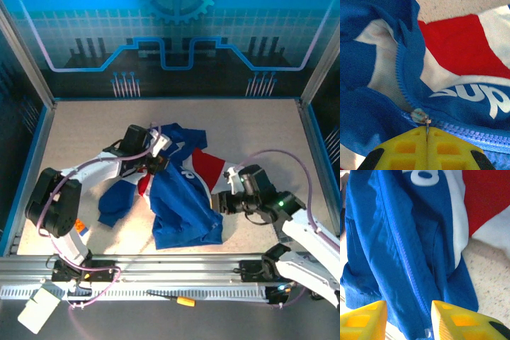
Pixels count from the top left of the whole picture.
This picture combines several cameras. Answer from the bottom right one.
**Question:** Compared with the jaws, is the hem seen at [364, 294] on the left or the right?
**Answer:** Left.

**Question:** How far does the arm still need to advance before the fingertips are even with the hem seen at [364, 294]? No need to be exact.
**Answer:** ~5 in.

